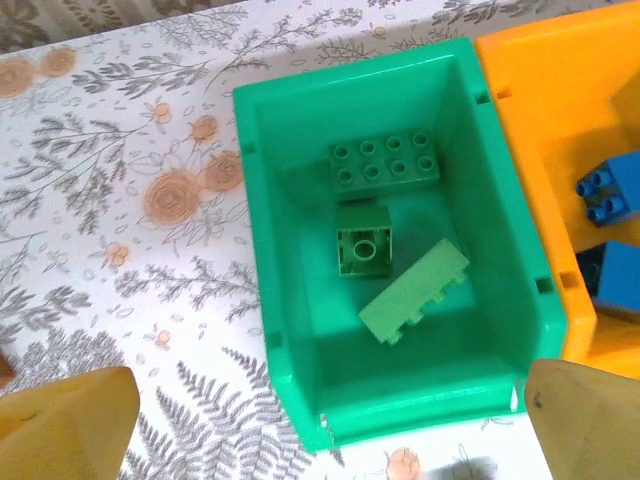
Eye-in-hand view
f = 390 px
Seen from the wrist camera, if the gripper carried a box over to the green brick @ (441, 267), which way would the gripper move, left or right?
Right.

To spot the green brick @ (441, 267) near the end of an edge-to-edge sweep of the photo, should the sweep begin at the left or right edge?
Left.

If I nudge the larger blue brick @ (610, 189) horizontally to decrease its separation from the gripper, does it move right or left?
Left.

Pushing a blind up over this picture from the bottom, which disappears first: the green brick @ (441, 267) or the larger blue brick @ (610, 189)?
The green brick.

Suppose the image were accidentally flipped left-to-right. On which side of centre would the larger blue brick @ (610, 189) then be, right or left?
Left.

